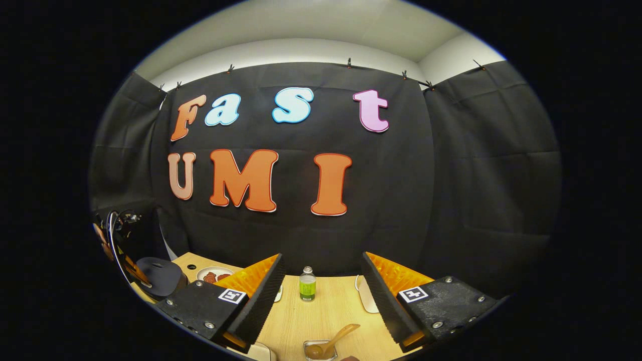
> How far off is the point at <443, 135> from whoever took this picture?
76.6 cm.
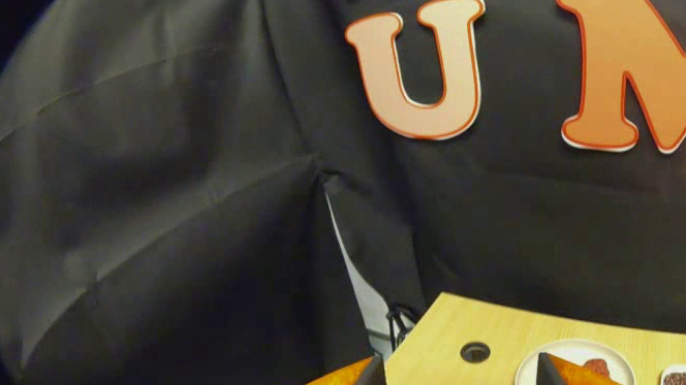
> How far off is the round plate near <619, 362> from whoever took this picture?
32.2 cm.
